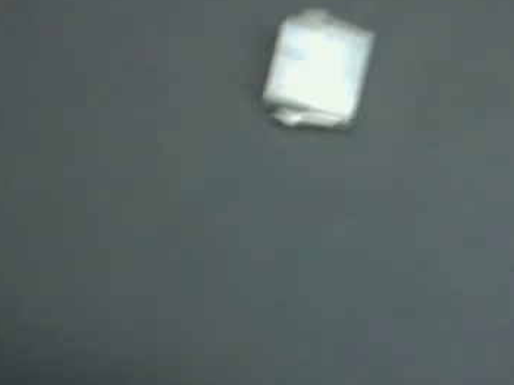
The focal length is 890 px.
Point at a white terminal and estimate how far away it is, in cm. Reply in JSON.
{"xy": [319, 74], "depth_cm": 23.9}
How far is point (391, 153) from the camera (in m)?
0.249
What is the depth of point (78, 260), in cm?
24.1
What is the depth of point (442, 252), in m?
0.247
